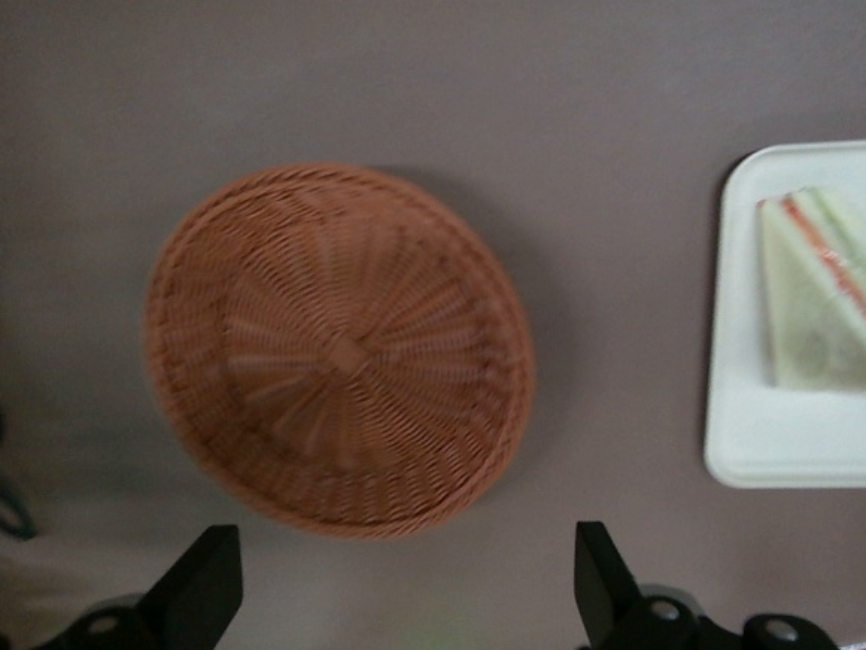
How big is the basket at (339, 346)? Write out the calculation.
Real span: about 28.9 cm
Opposite edges: (146, 350), (532, 350)
Span in pixels = 532 - 146 = 386 px
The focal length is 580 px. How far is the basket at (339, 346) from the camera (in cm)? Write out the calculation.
Distance from the camera = focal length * real span / span in pixels = 580 * 28.9 / 386 = 43.4 cm
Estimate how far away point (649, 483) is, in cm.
49.3
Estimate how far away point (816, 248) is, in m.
0.412
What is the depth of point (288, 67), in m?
0.410
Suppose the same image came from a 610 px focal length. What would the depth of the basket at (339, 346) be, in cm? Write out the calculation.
Distance from the camera = focal length * real span / span in pixels = 610 * 28.9 / 386 = 45.7 cm
